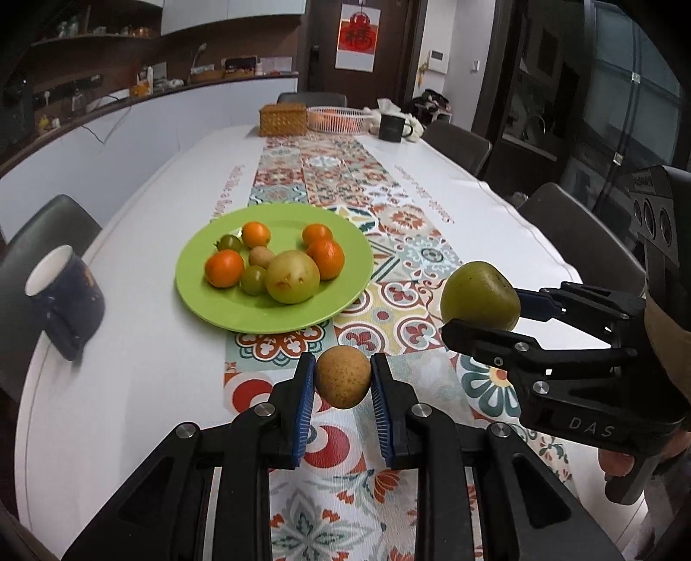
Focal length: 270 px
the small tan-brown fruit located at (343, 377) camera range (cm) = 10.3
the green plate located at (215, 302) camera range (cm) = 22.9
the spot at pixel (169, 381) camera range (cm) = 18.2
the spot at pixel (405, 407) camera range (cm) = 8.4
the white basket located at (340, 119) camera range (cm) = 76.5
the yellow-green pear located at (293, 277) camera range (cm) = 21.8
